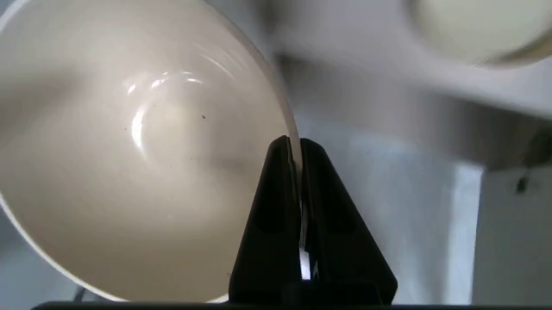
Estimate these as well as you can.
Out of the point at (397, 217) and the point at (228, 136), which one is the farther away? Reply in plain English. The more distant is the point at (397, 217).
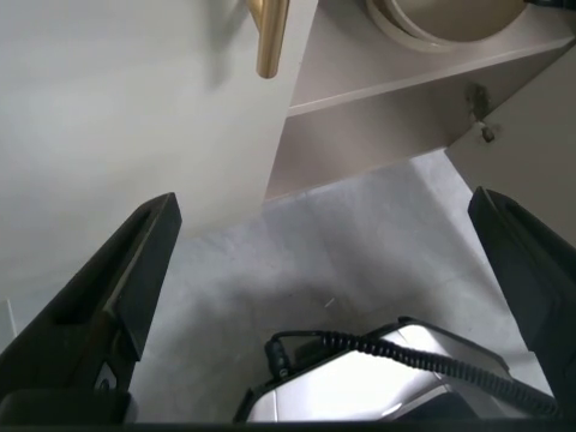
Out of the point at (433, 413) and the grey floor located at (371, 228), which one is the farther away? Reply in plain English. The more distant is the grey floor located at (371, 228).
